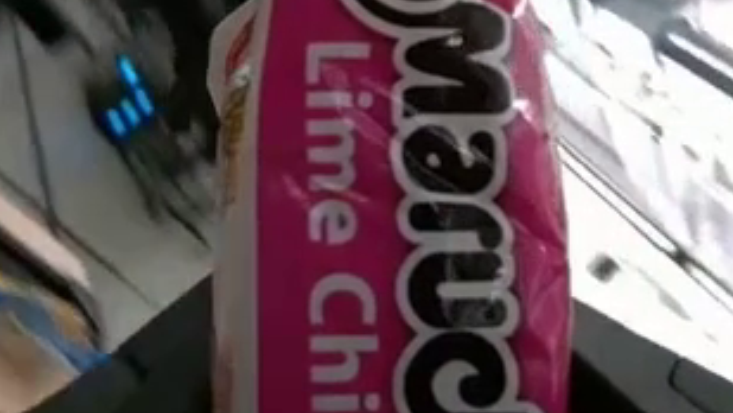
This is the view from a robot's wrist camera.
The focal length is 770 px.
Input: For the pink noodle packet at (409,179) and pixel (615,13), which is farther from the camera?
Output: pixel (615,13)
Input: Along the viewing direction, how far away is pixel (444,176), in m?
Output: 0.070
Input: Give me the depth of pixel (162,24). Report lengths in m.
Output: 0.469
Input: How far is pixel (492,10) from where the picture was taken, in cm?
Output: 7.3
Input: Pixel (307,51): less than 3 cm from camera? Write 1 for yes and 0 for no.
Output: 0
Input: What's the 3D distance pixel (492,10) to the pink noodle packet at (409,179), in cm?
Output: 1.8
